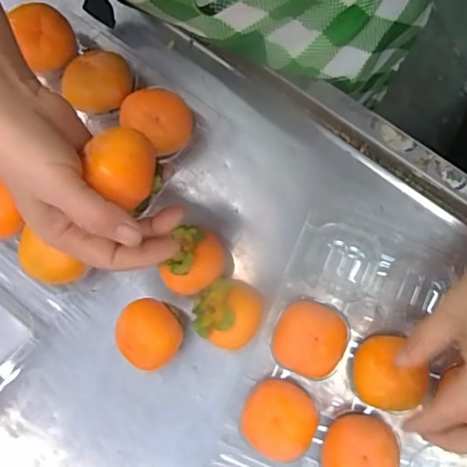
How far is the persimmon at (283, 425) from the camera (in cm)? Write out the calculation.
Opposite edges: (279, 377), (279, 463)
Physical size ≈ 6.5 cm
Size in pixels = 463 − 377 = 86 px
Focal length ≈ 520 px
Depth = focal length × physical size / size in pixels = 520 × 6.5 / 86 = 39.3 cm
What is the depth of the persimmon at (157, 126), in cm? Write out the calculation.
Opposite edges: (128, 95), (187, 145)
Physical size ≈ 6.4 cm
Size in pixels = √((187 − 128)² + (145 − 95)²) = 77 px
Depth = focal length × physical size / size in pixels = 520 × 6.4 / 77 = 43.2 cm
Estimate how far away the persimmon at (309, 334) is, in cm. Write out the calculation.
Opposite edges: (328, 305), (297, 375)
Physical size ≈ 5.9 cm
Size in pixels = √((328 − 297)² + (375 − 305)²) = 77 px
Depth = focal length × physical size / size in pixels = 520 × 5.9 / 77 = 39.8 cm
